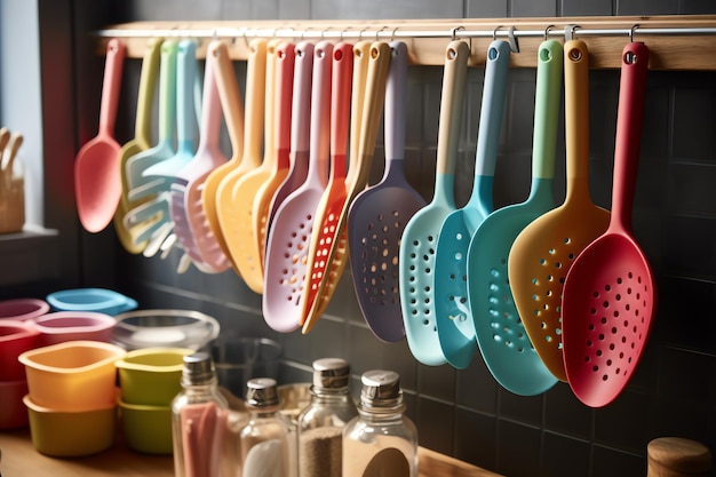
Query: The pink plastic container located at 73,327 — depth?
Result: Its depth is about 1.96 m.
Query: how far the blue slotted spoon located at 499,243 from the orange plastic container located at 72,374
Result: approx 0.55 m
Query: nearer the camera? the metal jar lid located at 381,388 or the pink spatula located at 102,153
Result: The metal jar lid is closer.
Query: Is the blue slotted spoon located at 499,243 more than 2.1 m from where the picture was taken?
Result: no
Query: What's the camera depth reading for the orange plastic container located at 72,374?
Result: Its depth is about 1.79 m.
